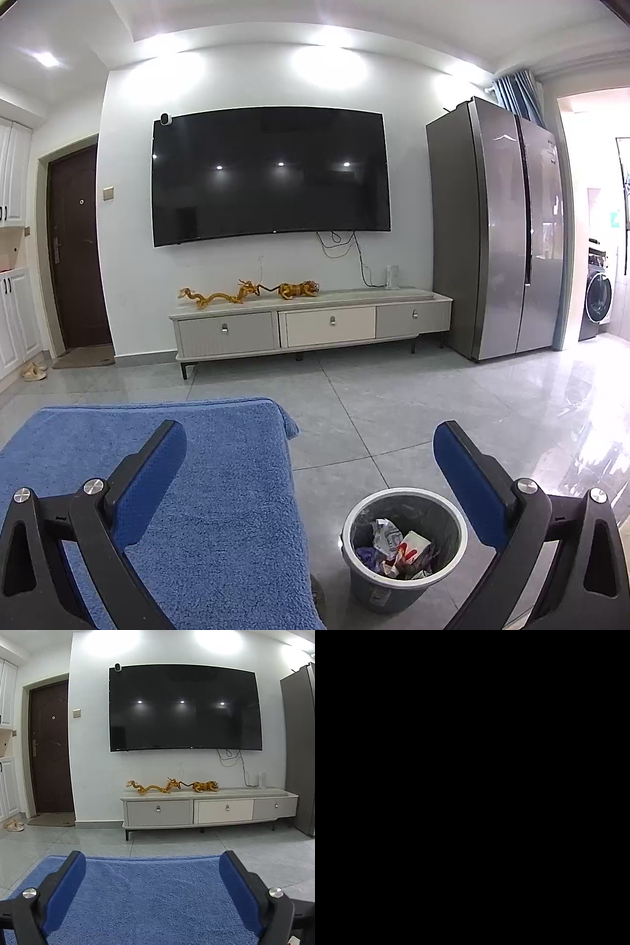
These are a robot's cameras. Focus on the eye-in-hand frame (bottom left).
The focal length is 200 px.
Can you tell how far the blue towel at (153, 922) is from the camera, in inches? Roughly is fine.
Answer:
13 inches
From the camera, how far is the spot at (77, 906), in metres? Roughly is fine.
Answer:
0.35 metres
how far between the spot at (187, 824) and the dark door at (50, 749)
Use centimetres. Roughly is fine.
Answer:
215 centimetres
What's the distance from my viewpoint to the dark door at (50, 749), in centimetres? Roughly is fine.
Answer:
249 centimetres
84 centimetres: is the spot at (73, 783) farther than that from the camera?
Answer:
yes
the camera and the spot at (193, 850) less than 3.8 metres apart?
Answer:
yes
